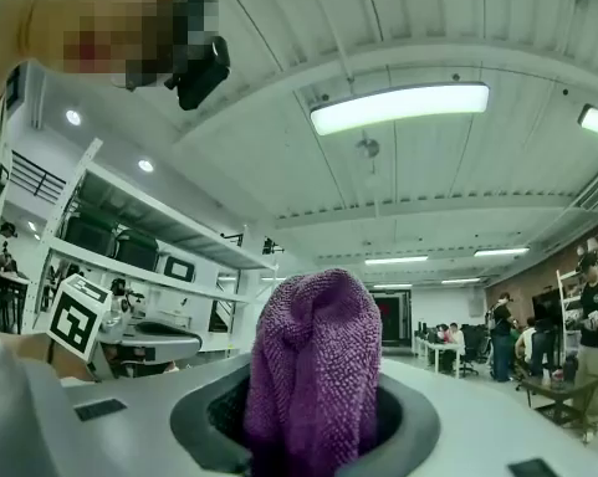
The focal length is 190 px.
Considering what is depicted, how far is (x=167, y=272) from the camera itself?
45.67 inches

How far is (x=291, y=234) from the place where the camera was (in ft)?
12.151

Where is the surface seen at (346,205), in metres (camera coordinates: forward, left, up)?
(2.686, -0.684, 0.487)

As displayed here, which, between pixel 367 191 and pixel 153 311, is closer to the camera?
pixel 367 191

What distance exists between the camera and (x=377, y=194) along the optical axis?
2.152 meters

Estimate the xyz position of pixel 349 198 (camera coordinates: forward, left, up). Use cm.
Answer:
(250.5, -69.1, 56.0)

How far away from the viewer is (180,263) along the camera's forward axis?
1.273 meters

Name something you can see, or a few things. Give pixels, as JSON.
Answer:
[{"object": "cloth", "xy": [313, 370]}]

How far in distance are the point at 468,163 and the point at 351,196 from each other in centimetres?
148.3

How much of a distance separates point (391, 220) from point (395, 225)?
0.643ft

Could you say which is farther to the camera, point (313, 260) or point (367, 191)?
point (313, 260)

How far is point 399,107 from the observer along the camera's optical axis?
988 mm

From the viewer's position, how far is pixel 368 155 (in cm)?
137.1

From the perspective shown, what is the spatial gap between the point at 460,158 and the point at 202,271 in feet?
17.438

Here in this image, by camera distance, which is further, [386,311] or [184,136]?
[386,311]

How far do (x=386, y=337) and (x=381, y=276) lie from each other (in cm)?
246.5

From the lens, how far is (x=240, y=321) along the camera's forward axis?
212.8 cm

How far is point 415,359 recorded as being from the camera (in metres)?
4.592
